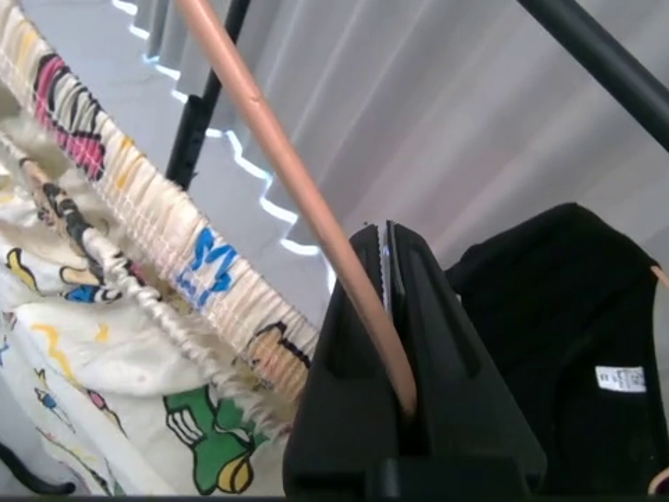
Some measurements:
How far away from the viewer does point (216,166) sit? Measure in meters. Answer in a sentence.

The distance between the lens and point (216,166) is 1.63 m.

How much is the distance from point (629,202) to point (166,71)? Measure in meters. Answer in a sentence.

The distance from point (629,202) to point (166,71) is 1.61 m.

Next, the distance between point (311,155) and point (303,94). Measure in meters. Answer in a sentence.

The vector from point (311,155) to point (303,94) has a length of 0.20 m.

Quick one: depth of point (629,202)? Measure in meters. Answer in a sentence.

From the viewpoint of this photo, point (629,202) is 0.84 m away.

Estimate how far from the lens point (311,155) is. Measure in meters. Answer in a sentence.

The depth at point (311,155) is 1.45 m.

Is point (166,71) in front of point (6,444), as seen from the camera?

No.

